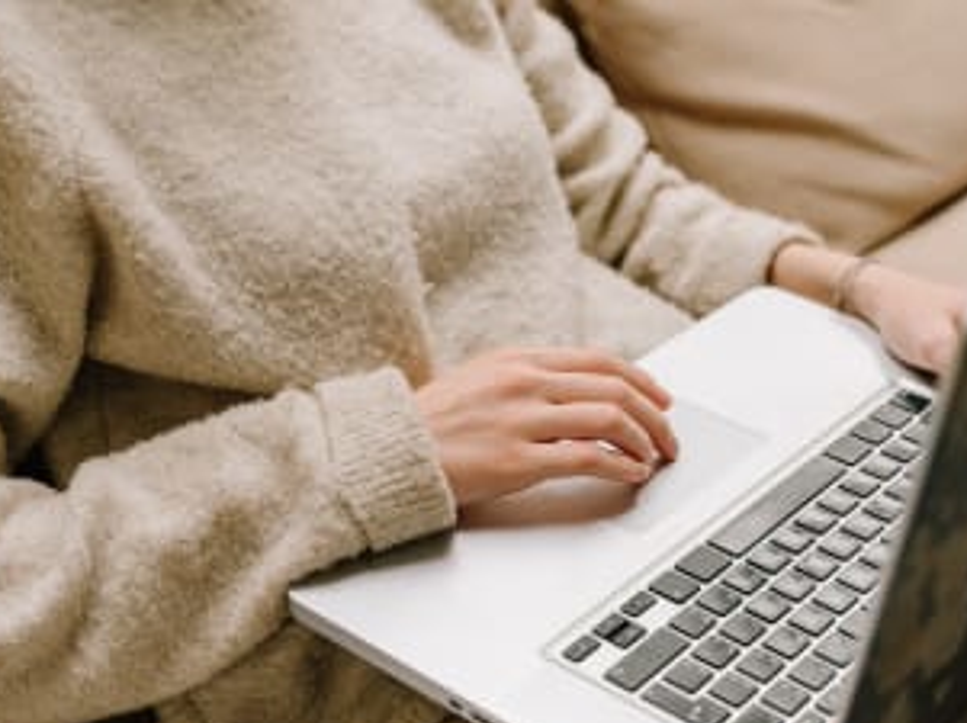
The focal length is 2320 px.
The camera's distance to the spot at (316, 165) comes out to 105.5 centimetres.
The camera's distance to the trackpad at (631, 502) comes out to 105.3 centimetres.
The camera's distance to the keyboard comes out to 100.5 centimetres.
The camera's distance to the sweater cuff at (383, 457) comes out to 98.8 centimetres.
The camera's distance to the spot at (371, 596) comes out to 99.3 centimetres.
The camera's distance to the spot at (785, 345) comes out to 118.1 centimetres.
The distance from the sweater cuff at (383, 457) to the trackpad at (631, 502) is 12.5 centimetres.
